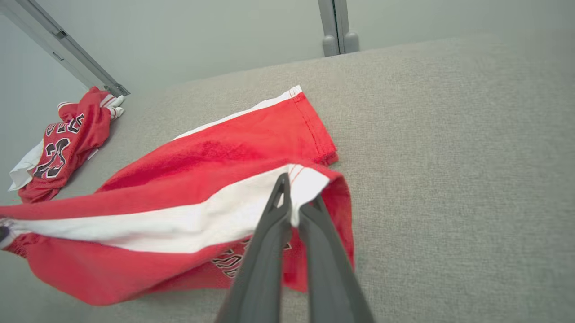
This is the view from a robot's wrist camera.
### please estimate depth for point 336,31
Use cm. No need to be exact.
It's 66 cm away.

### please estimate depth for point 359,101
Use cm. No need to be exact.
It's 28 cm away.

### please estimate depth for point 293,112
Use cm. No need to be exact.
It's 29 cm away.

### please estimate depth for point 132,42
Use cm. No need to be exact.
It's 81 cm away.

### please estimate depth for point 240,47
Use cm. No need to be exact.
It's 75 cm away.

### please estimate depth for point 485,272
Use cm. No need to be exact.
It's 16 cm away.

